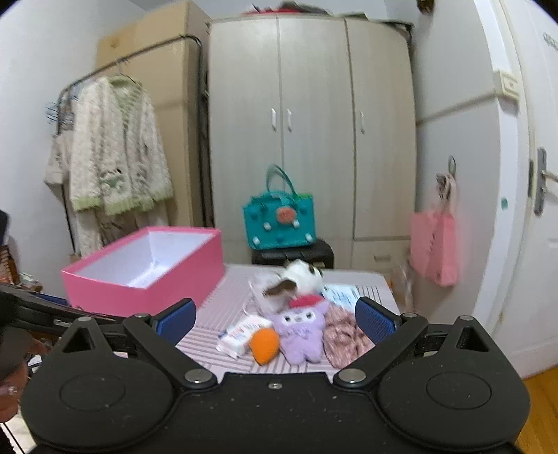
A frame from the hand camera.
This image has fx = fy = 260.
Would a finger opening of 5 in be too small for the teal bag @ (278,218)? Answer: Yes.
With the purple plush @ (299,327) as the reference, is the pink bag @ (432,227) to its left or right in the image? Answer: Right.
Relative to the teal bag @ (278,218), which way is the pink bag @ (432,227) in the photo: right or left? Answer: Right.
